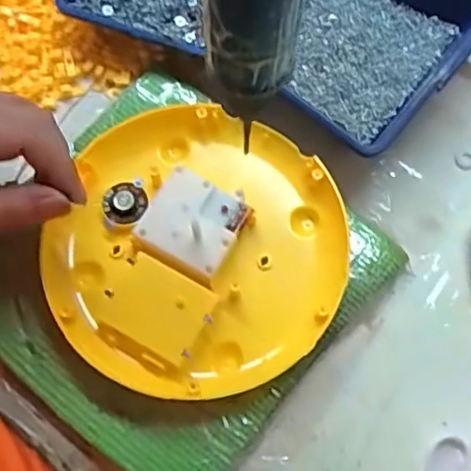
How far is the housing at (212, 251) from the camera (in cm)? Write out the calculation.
Edge pixels: (39, 251), (349, 251)
Real size ≈ 19.6 cm
Size in the image = 349 - 39 = 310 px
Focal length ≈ 610 px
Distance from the camera = focal length * real size / size in the image = 610 * 19.6 / 310 = 38.6 cm
